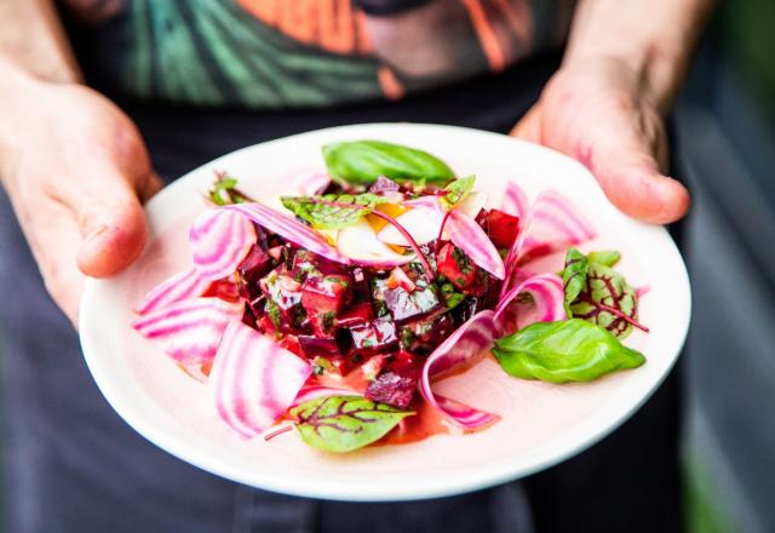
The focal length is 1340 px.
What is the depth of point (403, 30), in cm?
69.8
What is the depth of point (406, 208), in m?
0.62
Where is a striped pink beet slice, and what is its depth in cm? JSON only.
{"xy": [288, 229], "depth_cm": 60.7}
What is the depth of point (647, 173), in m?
0.62
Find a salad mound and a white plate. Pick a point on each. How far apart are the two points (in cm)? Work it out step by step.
Salad mound: at (384, 297), depth: about 60.3 cm
White plate: at (492, 390), depth: about 57.7 cm
Offset in the image plane: about 6.1 cm
Depth offset = 60.3 - 57.7 = 2.6 cm
Total distance = sqrt(offset in the image plane^2 + depth offset^2) = sqrt(6.1^2 + 2.6^2) = 6.6 cm
